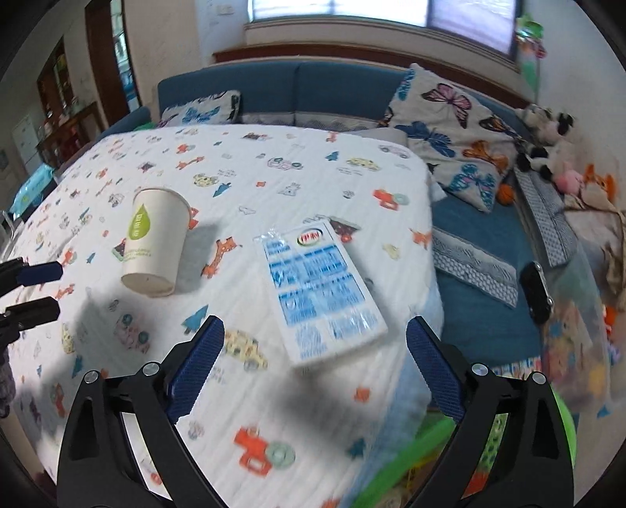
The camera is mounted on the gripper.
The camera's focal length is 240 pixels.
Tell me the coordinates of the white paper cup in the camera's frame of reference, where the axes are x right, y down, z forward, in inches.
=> (-5.3, -0.3, 6.6)
